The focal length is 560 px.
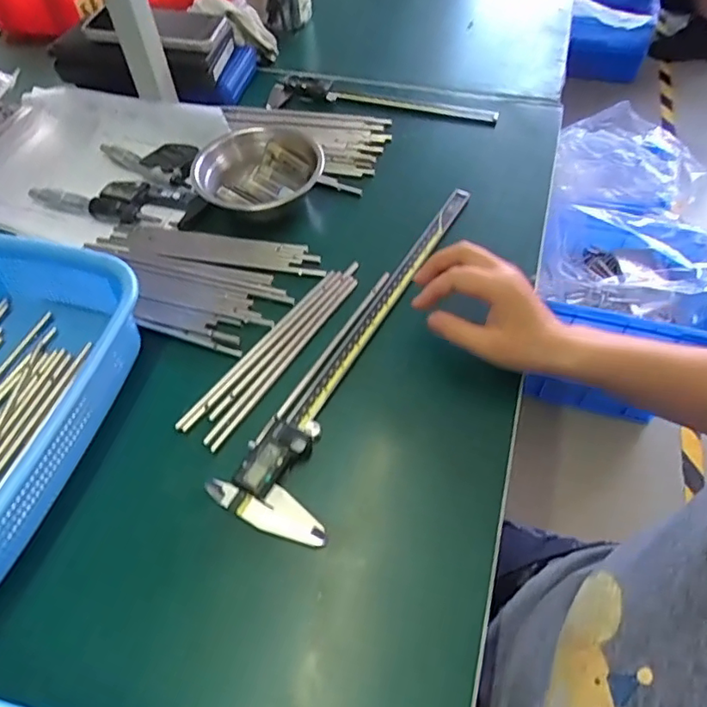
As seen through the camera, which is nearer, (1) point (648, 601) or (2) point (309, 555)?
(1) point (648, 601)

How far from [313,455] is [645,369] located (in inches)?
9.69

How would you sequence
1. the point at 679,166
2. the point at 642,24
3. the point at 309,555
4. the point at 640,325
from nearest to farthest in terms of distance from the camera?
the point at 309,555, the point at 640,325, the point at 679,166, the point at 642,24

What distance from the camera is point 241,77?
0.656m

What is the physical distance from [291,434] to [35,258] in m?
0.260

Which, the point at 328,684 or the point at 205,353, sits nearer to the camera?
the point at 328,684

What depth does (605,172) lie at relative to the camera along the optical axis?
1.387m

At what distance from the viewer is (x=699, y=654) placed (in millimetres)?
201

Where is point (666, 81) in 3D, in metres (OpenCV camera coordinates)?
(0.995, -0.866, 1.775)

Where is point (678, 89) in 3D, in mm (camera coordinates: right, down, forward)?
(1053, -855, 1809)

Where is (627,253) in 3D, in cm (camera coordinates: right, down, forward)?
(55.1, -20.2, 112.3)

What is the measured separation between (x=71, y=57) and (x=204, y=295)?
1.135 feet

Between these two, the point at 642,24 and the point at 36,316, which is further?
the point at 642,24

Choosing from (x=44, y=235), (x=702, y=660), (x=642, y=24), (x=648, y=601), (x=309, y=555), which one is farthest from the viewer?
(x=642, y=24)

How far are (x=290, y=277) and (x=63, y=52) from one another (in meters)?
0.387

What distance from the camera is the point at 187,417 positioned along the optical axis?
1.424ft

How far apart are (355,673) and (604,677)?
166mm

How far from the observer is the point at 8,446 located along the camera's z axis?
41.4 centimetres

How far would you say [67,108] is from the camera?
2.100 ft

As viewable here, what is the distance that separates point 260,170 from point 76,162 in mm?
233

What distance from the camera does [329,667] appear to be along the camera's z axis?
0.341 meters

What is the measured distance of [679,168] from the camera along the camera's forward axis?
1.407 metres

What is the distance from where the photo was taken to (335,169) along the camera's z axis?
59.5 centimetres
